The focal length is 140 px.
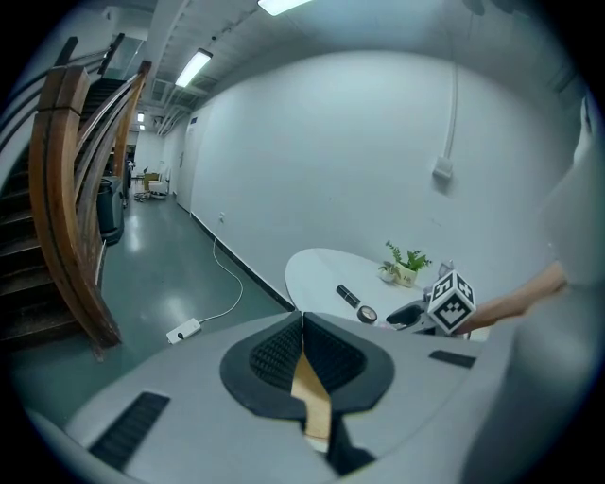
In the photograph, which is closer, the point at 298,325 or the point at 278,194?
the point at 298,325

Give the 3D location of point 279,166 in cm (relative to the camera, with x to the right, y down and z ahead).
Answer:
(-17.9, -57.7, 101.9)

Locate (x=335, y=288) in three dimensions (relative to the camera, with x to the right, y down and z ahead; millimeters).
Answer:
(95, 139, 401)

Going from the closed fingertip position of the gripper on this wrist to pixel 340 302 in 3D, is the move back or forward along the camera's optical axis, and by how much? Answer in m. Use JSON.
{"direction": "forward", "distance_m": 0.242}

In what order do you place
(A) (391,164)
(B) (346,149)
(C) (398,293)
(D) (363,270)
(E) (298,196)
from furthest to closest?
(E) (298,196) > (B) (346,149) > (A) (391,164) > (D) (363,270) > (C) (398,293)

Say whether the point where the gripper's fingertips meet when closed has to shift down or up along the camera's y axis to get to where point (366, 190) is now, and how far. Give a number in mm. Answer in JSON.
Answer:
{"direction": "up", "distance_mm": 338}

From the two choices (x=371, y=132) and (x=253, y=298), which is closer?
(x=371, y=132)

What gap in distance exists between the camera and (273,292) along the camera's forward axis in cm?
124.7

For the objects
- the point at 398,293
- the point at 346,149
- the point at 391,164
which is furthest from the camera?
the point at 346,149

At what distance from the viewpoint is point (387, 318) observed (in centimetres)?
31.1

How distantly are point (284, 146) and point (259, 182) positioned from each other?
1.197 ft

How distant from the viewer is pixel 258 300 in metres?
1.184

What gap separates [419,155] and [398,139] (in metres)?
0.141

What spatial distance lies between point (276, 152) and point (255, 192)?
1.260 ft

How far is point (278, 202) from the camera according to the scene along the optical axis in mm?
1070

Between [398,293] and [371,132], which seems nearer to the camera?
[398,293]

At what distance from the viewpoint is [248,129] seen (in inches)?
45.56

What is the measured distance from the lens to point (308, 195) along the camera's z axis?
925 mm

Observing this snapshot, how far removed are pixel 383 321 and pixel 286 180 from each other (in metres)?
1.008

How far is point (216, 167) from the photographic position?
1.544 meters

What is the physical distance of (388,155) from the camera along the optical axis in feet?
2.073

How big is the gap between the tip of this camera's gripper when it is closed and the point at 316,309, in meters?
0.219

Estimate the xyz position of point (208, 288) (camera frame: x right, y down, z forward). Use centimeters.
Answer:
(-82.6, 41.6, 108.8)

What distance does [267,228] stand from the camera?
117.0 centimetres

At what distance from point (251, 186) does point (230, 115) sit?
3.753 feet

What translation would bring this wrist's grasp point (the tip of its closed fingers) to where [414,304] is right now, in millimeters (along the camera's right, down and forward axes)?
(258, 98, 162)

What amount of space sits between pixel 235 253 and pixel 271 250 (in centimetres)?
58.3
